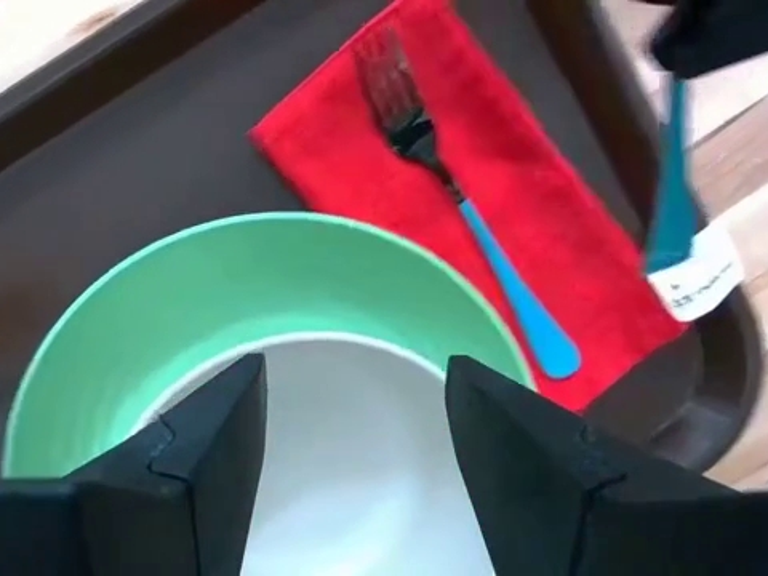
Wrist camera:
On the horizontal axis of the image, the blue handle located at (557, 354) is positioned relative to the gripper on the right.
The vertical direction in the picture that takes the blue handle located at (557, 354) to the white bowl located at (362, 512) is down.
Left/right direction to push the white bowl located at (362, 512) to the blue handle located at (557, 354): right.
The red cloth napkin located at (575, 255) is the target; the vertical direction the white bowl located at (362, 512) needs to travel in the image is up.
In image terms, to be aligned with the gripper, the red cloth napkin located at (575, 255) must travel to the left.
